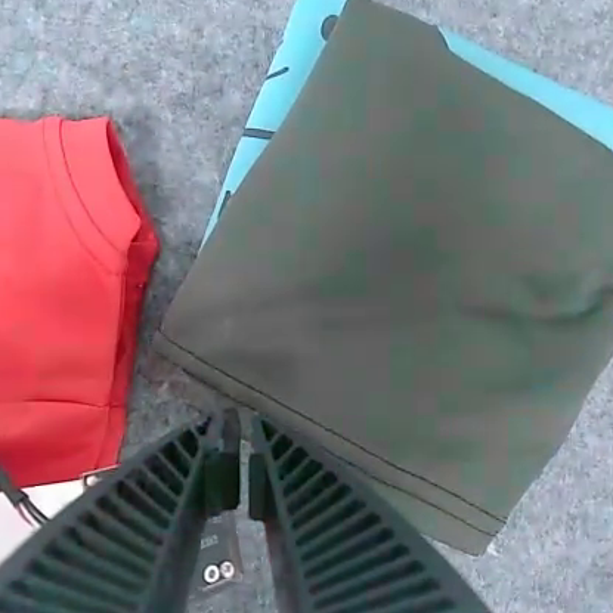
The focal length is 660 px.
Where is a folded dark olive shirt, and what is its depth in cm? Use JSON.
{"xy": [421, 276], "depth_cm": 25.9}
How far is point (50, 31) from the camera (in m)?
0.29
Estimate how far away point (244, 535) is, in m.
0.29
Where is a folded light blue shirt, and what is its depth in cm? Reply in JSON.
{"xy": [305, 37], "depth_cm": 26.8}
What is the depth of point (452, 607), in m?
0.08
